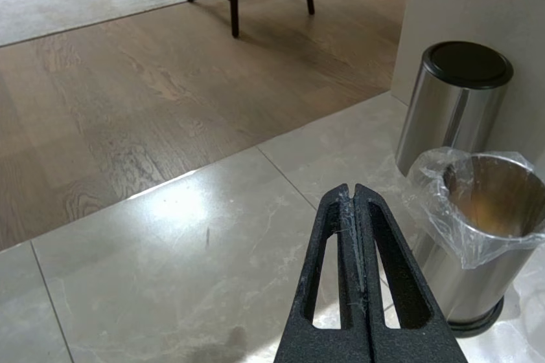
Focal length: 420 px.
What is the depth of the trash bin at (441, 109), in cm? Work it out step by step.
Physical size ~ 19.7 cm
Edge pixels: (410, 101), (492, 123)
Apparent size = sqrt((492 - 410)**2 + (123 - 101)**2) = 85 px
Distance from the camera = focal length * physical size / apparent size = 420 * 19.7 / 85 = 97.3 cm
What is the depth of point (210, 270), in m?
0.937
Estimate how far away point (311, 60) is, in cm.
157.3
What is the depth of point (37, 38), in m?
1.638
